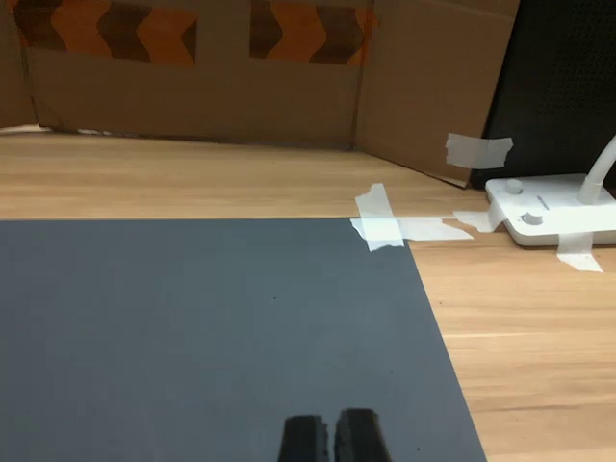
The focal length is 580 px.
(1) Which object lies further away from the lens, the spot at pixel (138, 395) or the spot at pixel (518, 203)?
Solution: The spot at pixel (518, 203).
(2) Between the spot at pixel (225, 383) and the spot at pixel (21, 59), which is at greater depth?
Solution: The spot at pixel (21, 59).
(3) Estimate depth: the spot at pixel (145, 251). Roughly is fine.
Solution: Roughly 446 mm.
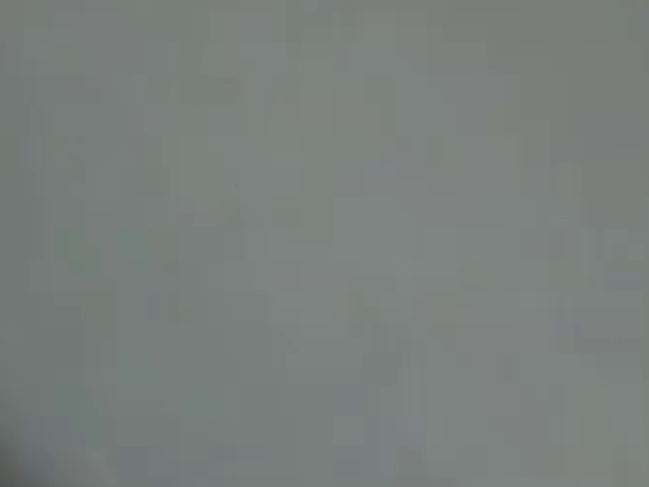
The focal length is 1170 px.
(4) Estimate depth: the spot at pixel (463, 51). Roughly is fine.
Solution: Roughly 259 mm.
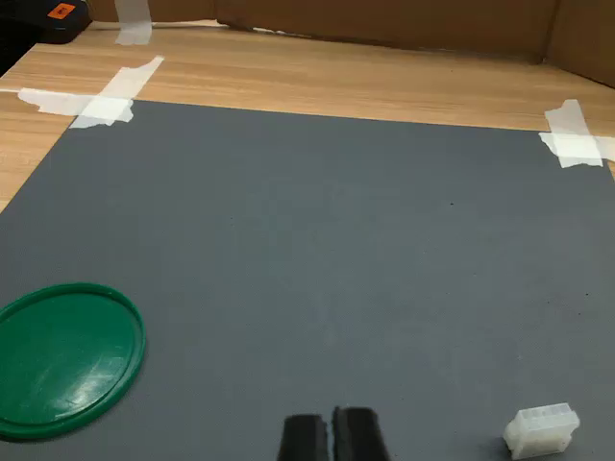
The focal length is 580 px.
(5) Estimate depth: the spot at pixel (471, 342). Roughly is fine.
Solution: Roughly 304 mm.
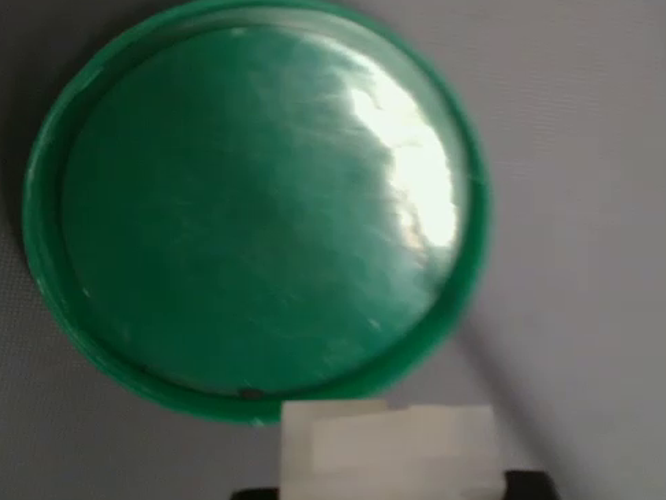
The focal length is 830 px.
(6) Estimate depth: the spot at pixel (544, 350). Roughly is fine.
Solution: Roughly 187 mm.
